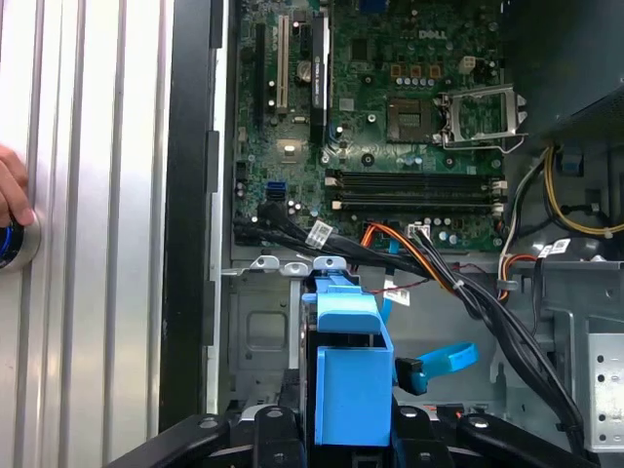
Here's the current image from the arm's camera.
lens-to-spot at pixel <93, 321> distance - 36 cm
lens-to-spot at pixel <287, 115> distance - 35 cm
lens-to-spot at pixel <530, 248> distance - 36 cm
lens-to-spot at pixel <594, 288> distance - 24 cm
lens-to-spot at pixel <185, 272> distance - 19 cm
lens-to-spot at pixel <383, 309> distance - 29 cm
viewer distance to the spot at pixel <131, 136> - 37 cm
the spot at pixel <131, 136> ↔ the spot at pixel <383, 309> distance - 28 cm
